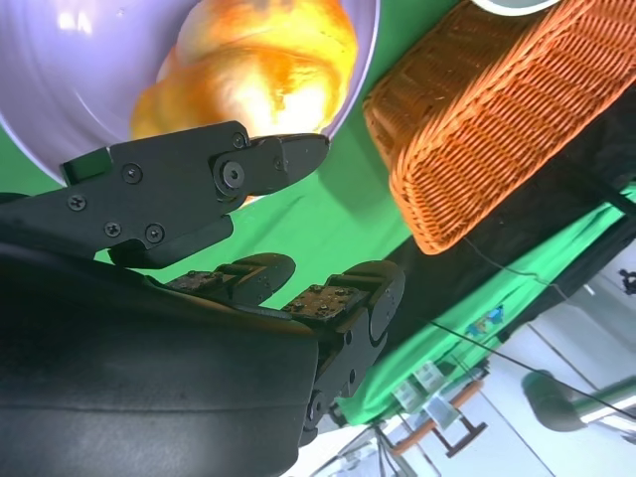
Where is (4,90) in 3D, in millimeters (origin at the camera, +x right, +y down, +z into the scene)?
(-129, -59, 154)

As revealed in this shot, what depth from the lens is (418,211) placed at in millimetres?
290

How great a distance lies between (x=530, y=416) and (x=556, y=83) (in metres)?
1.650

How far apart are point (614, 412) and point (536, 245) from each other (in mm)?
724

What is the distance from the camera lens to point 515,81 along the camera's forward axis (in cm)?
38.1

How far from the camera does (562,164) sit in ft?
2.483

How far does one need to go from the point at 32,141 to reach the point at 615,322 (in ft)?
5.463

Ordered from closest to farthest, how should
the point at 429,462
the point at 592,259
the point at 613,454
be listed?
the point at 592,259 < the point at 613,454 < the point at 429,462

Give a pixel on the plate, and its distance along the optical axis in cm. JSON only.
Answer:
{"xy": [60, 89], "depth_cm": 17.5}

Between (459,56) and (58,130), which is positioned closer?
(58,130)

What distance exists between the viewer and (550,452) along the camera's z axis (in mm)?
1539

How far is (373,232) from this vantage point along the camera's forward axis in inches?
18.18

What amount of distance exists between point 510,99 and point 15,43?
1.276 feet

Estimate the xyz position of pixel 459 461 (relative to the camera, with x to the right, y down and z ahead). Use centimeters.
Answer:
(58.9, 97.8, 166.1)

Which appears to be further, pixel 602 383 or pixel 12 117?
pixel 602 383

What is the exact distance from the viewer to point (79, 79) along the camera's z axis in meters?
0.181

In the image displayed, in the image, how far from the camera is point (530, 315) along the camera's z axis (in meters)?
1.108

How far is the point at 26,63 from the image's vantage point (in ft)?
0.523

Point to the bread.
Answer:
(263, 55)
